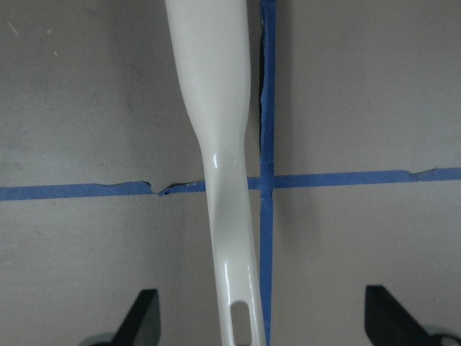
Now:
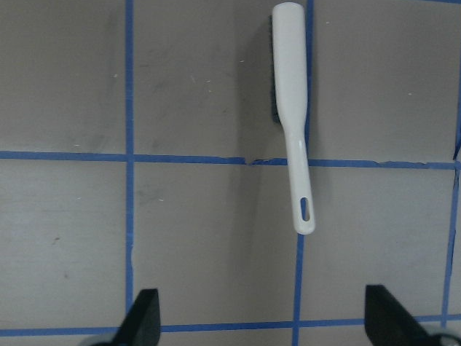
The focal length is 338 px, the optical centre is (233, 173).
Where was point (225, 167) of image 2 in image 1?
[113, 200]
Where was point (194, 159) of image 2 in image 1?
[50, 190]
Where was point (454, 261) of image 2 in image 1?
out of view
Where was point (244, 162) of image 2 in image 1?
[149, 191]
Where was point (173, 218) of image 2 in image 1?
[36, 289]
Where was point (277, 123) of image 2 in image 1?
hidden
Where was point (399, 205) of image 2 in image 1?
[447, 245]
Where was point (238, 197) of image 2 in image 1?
[147, 250]
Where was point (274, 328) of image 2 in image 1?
out of view
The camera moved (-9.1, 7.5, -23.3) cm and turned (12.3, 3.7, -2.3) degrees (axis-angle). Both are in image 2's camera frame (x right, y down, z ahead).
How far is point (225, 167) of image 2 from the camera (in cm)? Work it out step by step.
Match in image 1: (113, 200)
Lens distortion: small
Without the rotation = (113, 200) rotated by (-12.3, -3.7, 2.3) degrees = (80, 271)
Shift in x = 80 - 225 = -145 px
Pixels from centre = 80 - 233 = -153 px
Depth = (focal length * move right - pixels from centre * move ahead) / shift = (338 * (-9.1) - (-153) * (-23.3)) / (-145) = (-3075.8 - 3564.9) / (-145) = -6640.7 / (-145) = 45.8 cm
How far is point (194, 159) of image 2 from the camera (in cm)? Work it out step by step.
Match in image 1: (50, 190)
Lens distortion: small
Without the rotation = (50, 190) rotated by (-12.3, -3.7, 2.3) degrees = (12, 258)
Shift in x = 12 - 194 = -182 px
Pixels from centre = 12 - 233 = -221 px
Depth = (focal length * move right - pixels from centre * move ahead) / shift = (338 * (-9.1) - (-221) * (-23.3)) / (-182) = (-3075.8 - 5149.3) / (-182) = -8225.1 / (-182) = 45.2 cm
